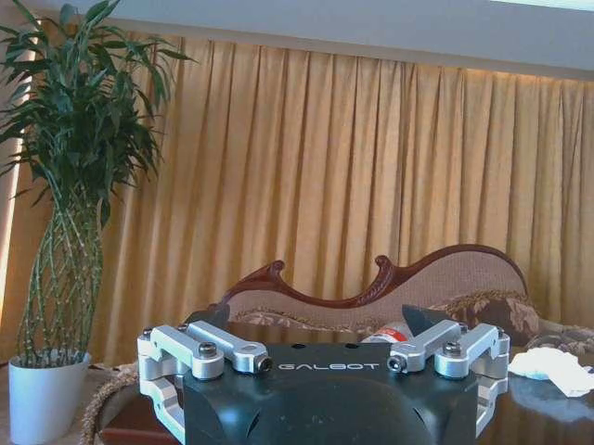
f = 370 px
Which is the far one, the surface at (187, 108) or the surface at (510, 260)?
Answer: surface at (187, 108)
The surface at (208, 113) is how far from the camera? [metres] Digits only.
Answer: 2.50
How far away does the surface at (310, 264) sit from the point where this was shot? [metres] Digits only.
Answer: 2.46
What's the straight distance from the surface at (310, 264) over to the surface at (187, 108)? [metres] Digits only.
Answer: 1.36
So how far is the surface at (208, 113) from the surface at (510, 260)? [metres] Digits only.
Answer: 2.09
I'd like the distance from the camera to the surface at (440, 85). [metres] Digits only.
Answer: 2.60
camera to the surface at (385, 173) distance pls
[metres] Digits only.
Answer: 2.48
